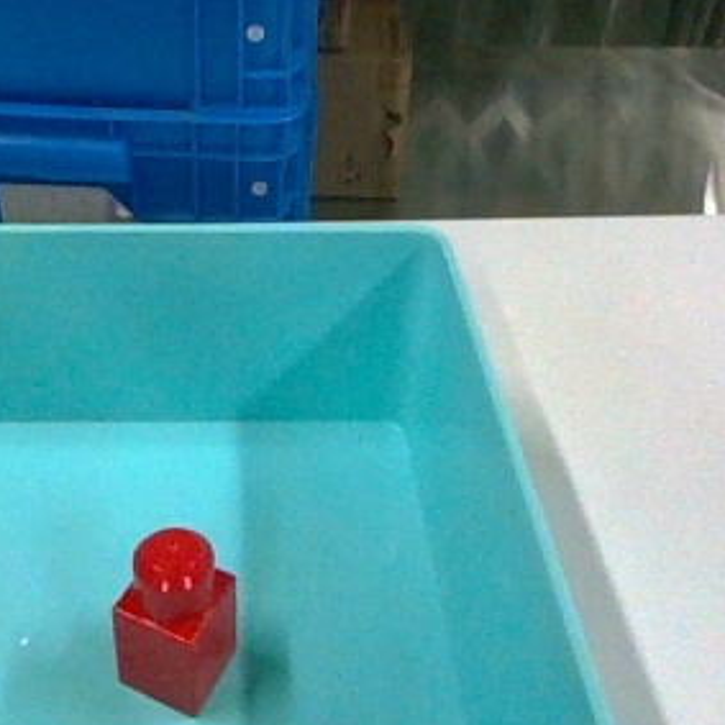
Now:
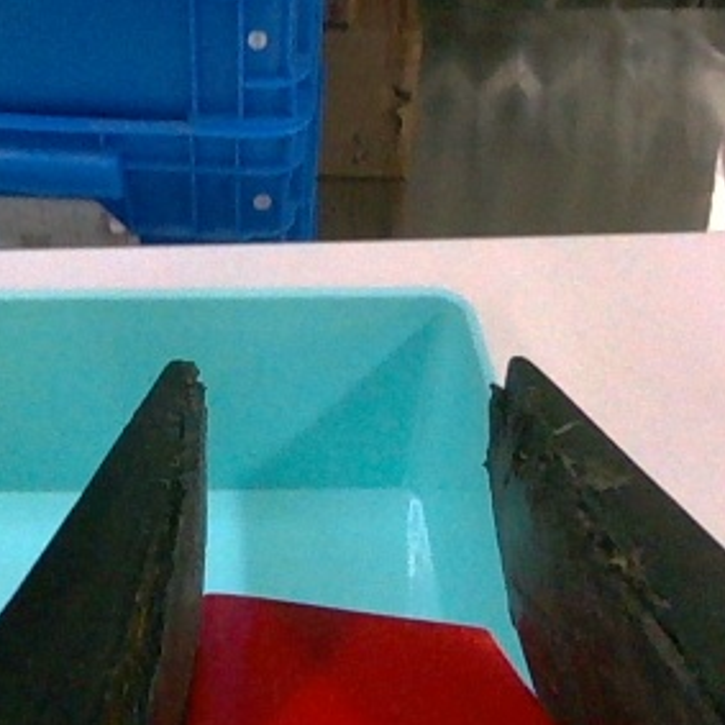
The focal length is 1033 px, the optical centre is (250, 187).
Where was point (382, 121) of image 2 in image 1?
[374, 142]
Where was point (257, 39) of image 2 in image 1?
[255, 32]
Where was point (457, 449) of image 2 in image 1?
[435, 370]
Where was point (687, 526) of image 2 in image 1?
on the gripper
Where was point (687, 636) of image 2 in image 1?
on the gripper
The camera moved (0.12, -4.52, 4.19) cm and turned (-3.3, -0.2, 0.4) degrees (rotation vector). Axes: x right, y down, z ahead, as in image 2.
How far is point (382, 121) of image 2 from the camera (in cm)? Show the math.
Same point in image 1: (374, 142)
Lens distortion: small
Without the rotation = (374, 142) rotated by (3.3, 0.2, -0.4) degrees = (378, 81)
Parallax in y = 81 − 121 = -40 px
Pixels from centre = 81 − 187 = -106 px
Depth = (focal length × move down − pixels from centre × move ahead) ÷ parallax = (1033 × (-4.52) − (-106) × 4.19) ÷ (-40) = (-4669.16 − (-444.14)) ÷ (-40) = -4225.02 ÷ (-40) = 105.6 cm
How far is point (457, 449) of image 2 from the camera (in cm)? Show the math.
Same point in image 1: (435, 370)
Lens distortion: small
Without the rotation = (435, 370) rotated by (3.3, 0.2, -0.4) degrees = (438, 308)
Parallax in y = 308 − 449 = -141 px
Pixels from centre = 308 − 187 = 121 px
Depth = (focal length × move down − pixels from centre × move ahead) ÷ parallax = (1033 × (-4.52) − 121 × 4.19) ÷ (-141) = (-4669.16 − 506.99) ÷ (-141) = -5176.15 ÷ (-141) = 36.7 cm
